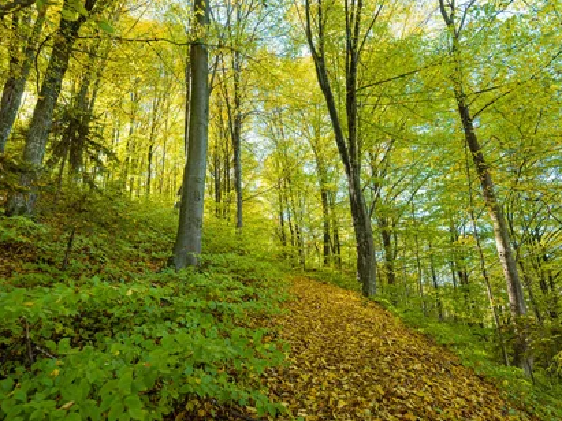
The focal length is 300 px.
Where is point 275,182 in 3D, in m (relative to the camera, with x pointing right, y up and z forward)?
(-0.32, 1.60, 17.06)

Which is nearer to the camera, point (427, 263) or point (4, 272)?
point (4, 272)

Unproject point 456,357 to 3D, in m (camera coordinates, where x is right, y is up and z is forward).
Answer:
(3.27, -2.75, 5.63)

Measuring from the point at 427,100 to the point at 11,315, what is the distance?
8.75 meters

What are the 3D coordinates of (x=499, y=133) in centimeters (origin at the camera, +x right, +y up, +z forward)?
(668, 237, 927)

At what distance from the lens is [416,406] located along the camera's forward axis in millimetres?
3447

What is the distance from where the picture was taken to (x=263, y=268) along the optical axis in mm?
7175

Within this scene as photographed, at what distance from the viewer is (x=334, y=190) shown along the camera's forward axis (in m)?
14.6

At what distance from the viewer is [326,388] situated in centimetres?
356

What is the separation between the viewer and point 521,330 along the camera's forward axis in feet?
20.7

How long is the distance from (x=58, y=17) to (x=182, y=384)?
8.73 meters

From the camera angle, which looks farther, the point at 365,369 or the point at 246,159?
the point at 246,159

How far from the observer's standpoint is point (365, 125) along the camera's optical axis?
10649mm

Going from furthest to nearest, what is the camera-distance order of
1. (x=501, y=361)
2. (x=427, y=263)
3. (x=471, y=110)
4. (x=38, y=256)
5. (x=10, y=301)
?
(x=427, y=263) > (x=471, y=110) > (x=501, y=361) > (x=38, y=256) > (x=10, y=301)

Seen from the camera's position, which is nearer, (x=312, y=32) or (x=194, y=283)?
(x=194, y=283)

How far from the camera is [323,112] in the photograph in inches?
536

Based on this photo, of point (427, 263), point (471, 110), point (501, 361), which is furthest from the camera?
point (427, 263)

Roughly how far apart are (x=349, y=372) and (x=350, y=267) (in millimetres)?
12358

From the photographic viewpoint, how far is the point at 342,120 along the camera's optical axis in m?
11.4

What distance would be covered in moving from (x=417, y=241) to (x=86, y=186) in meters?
13.1

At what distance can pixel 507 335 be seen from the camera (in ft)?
23.9

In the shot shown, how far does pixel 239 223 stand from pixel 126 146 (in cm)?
865

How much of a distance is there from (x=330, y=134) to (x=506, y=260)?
8.94 m
